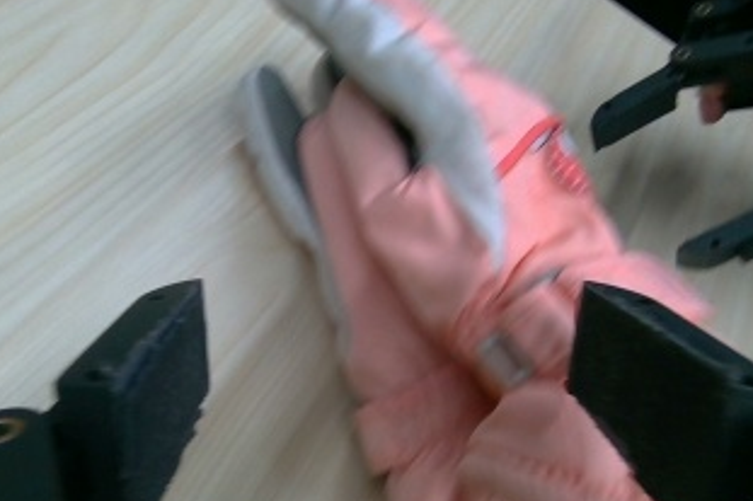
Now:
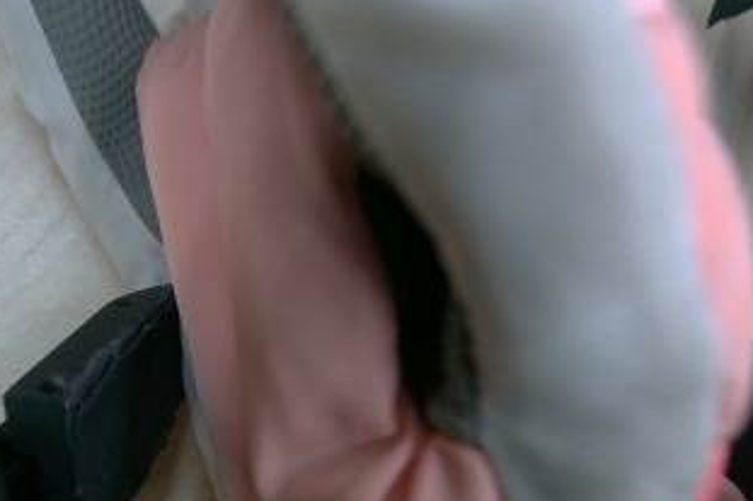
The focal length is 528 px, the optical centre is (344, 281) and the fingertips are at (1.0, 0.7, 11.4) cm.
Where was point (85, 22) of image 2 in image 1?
[275, 116]
